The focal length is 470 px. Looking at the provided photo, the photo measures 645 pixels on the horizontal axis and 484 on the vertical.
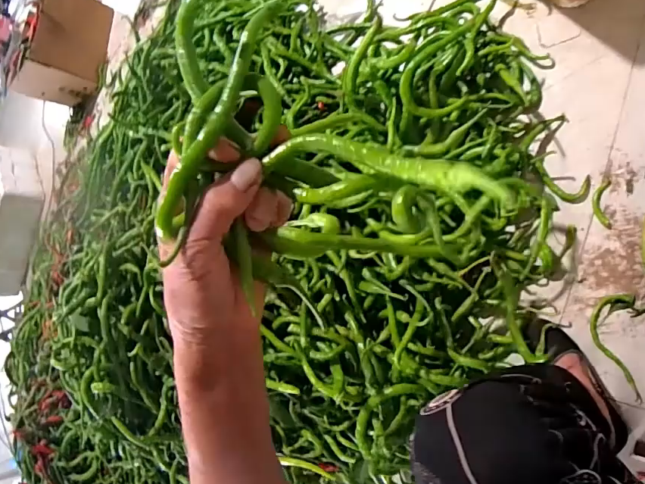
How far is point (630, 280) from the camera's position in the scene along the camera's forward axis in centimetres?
55.6

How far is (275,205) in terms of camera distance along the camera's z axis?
279 millimetres

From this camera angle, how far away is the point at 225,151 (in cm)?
26.0

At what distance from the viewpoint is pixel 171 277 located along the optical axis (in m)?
0.260

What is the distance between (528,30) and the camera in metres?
0.657

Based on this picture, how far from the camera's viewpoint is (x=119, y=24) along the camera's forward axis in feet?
4.634

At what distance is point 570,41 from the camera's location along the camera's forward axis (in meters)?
0.618

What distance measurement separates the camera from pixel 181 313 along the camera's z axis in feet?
0.856

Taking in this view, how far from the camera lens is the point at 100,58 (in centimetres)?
135.4
